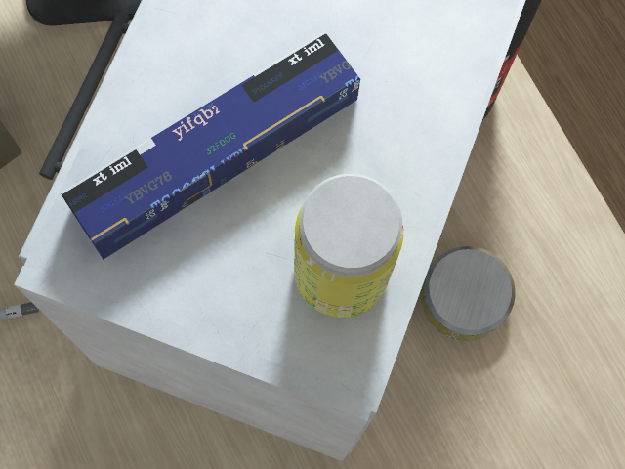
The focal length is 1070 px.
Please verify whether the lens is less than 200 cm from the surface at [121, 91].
Yep.

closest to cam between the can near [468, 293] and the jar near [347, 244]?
The jar.

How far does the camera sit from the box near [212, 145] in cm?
68.8 cm.

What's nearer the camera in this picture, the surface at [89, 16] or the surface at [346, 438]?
The surface at [346, 438].

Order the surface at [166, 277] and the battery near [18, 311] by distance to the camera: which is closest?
The surface at [166, 277].

